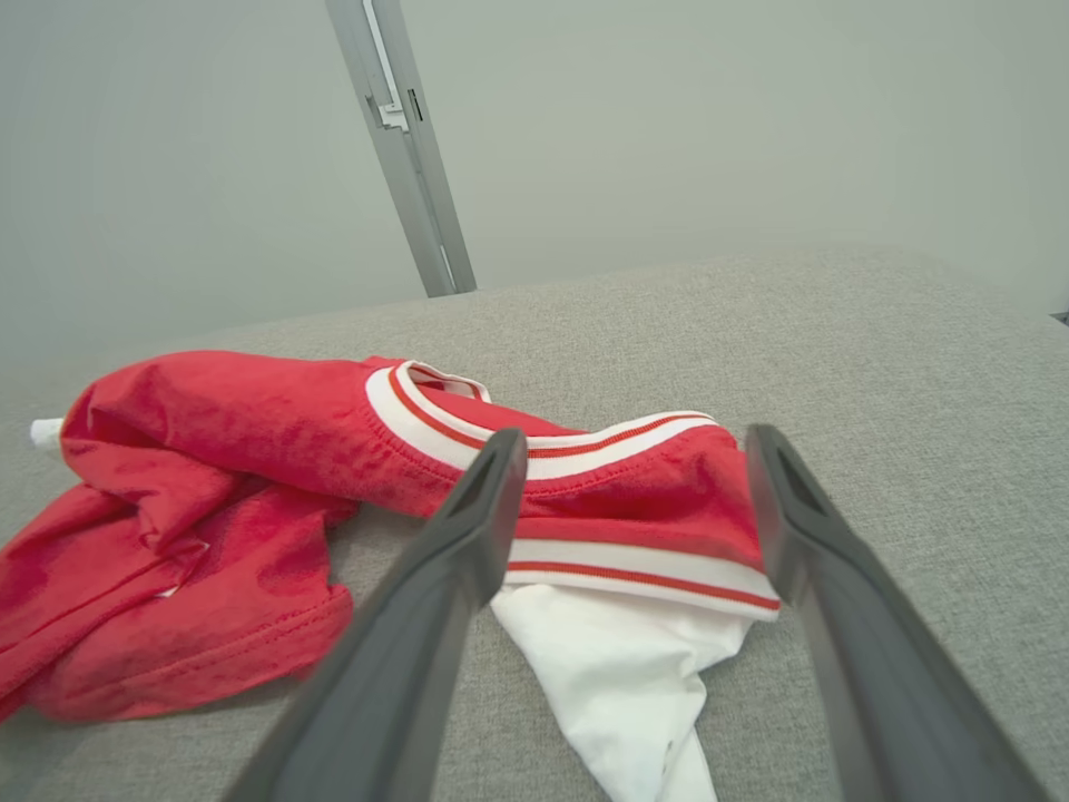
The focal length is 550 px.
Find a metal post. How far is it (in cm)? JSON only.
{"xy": [405, 144], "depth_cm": 68.1}
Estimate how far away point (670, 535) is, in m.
0.178
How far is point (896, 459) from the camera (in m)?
0.247
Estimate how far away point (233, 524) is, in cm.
22.0
